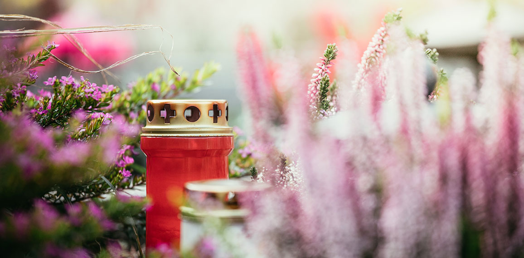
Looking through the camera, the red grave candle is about 529 millimetres away.
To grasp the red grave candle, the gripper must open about 65 millimetres.
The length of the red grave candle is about 109 millimetres.
